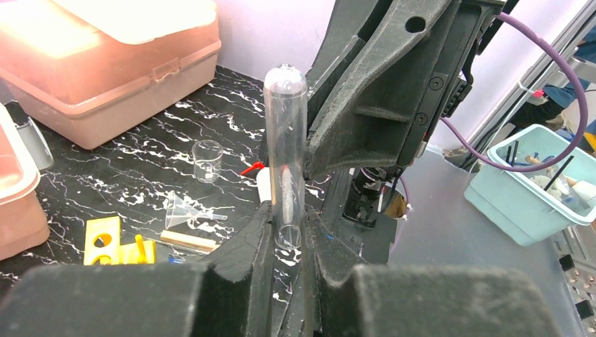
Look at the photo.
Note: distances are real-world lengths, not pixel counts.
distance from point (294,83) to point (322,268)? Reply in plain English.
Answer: Straight line: 47 mm.
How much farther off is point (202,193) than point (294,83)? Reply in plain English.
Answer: 508 mm farther.
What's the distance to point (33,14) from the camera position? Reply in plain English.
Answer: That's 501 mm.
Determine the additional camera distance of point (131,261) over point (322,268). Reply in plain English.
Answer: Close to 374 mm.
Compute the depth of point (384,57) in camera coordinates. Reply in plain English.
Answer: Its depth is about 119 mm.
